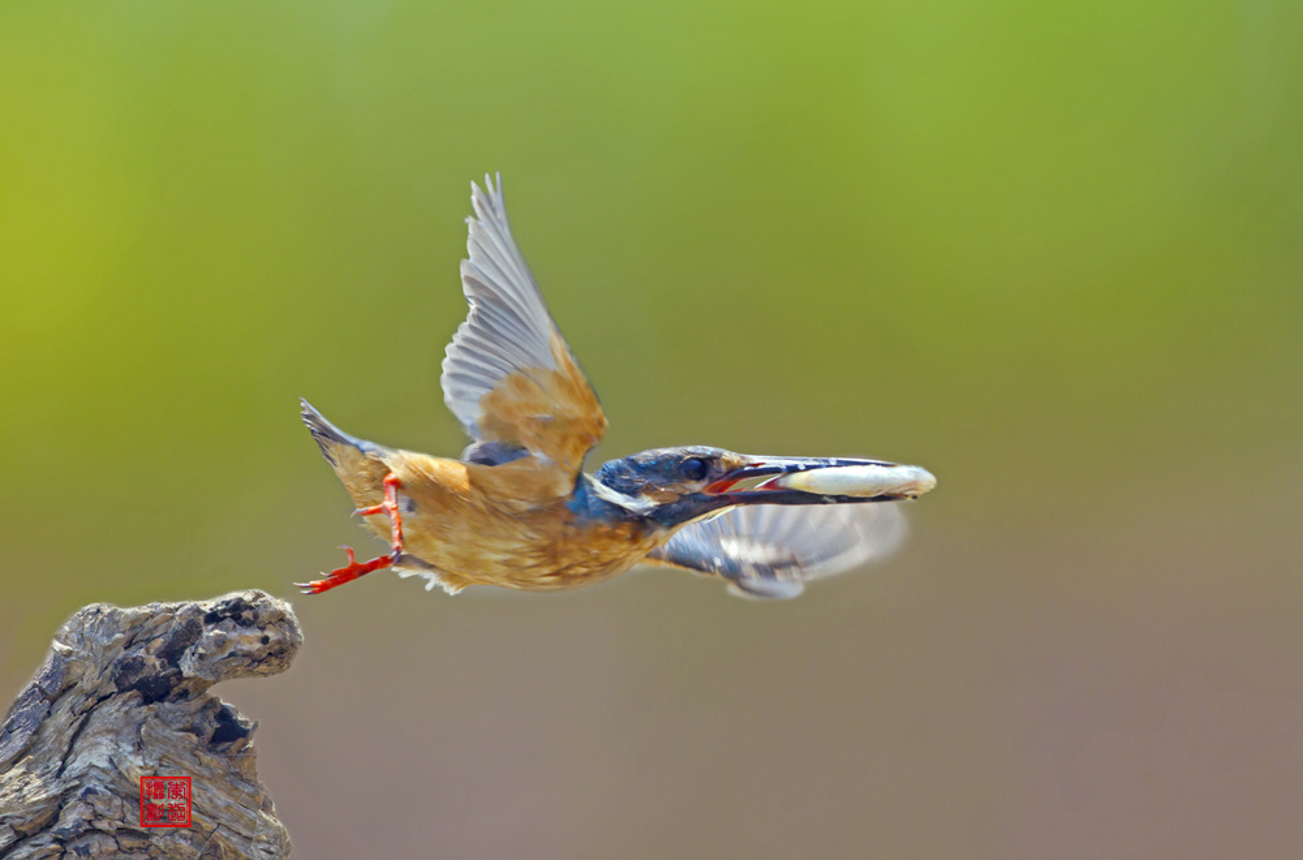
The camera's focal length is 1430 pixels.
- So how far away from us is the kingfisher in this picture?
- Maybe 37.9cm.
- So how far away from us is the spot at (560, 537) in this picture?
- Maybe 37.6cm.
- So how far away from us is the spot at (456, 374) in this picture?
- Maybe 37.7cm.
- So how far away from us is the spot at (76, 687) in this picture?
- Maybe 38.6cm.
